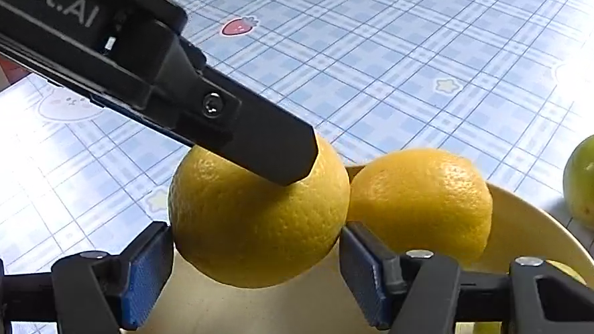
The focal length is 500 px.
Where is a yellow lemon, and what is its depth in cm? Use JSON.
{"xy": [251, 232], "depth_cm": 12.4}
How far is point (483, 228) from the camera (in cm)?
17.0
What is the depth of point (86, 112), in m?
0.343
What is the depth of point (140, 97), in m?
0.088
